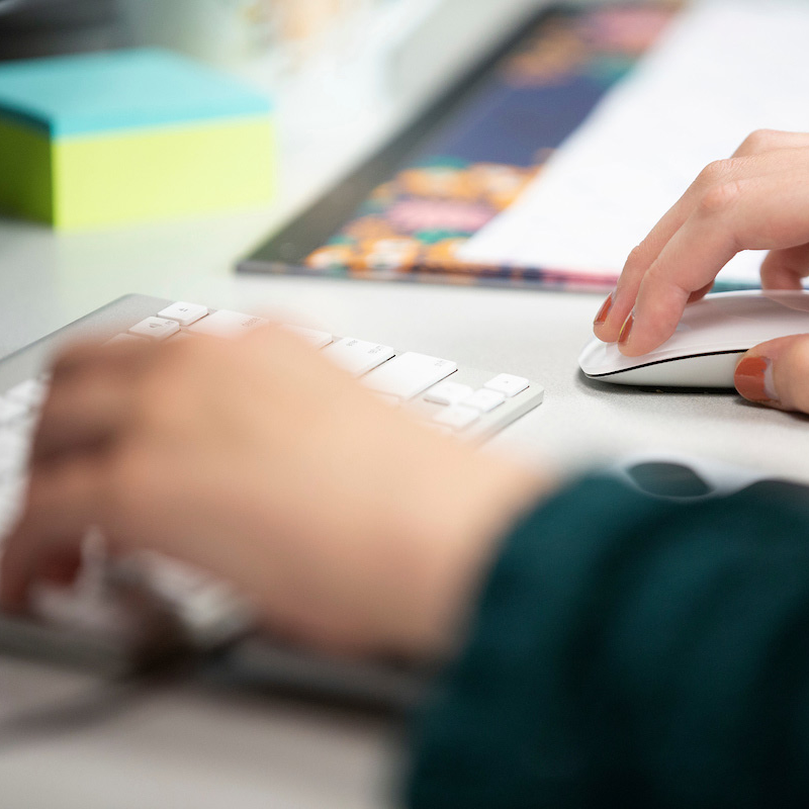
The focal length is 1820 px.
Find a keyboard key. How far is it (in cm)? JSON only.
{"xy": [410, 375], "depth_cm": 48.1}
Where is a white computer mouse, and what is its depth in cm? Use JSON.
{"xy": [738, 334], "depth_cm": 49.9}
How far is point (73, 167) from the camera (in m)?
0.629
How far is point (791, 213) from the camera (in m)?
0.489
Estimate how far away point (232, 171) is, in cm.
66.4
